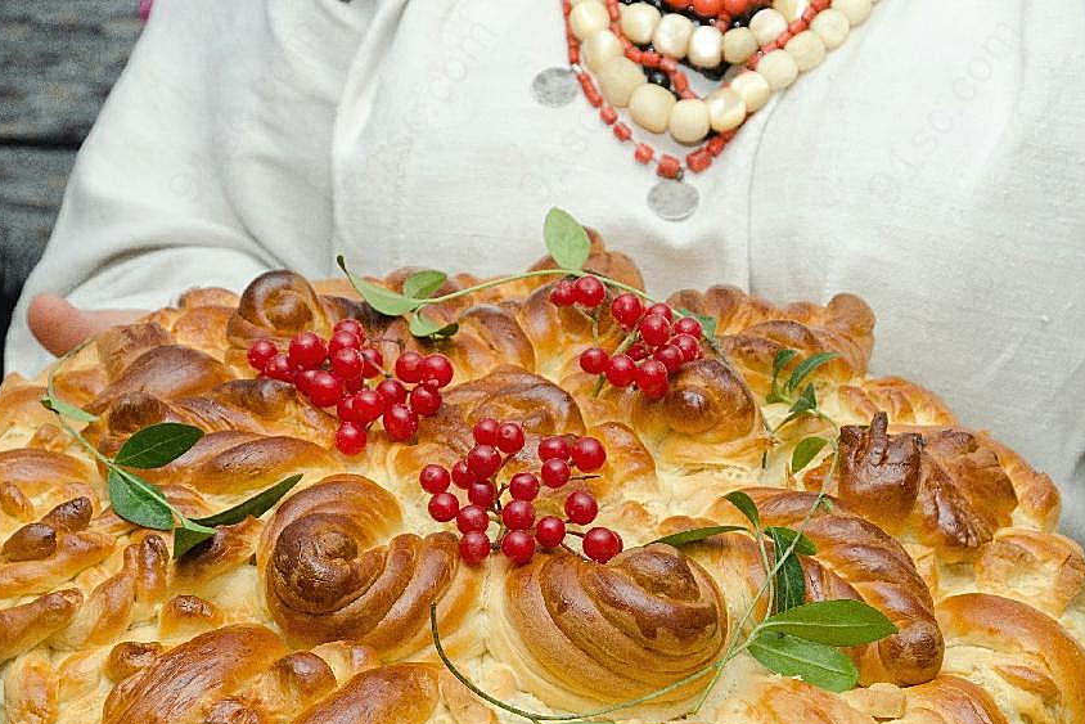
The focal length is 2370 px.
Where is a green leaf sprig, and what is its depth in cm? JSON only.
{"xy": [147, 494], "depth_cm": 88.0}
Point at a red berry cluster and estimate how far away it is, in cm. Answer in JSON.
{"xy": [356, 382], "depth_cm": 94.2}
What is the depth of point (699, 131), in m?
1.07
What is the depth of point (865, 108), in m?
1.06
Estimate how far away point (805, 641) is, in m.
0.84
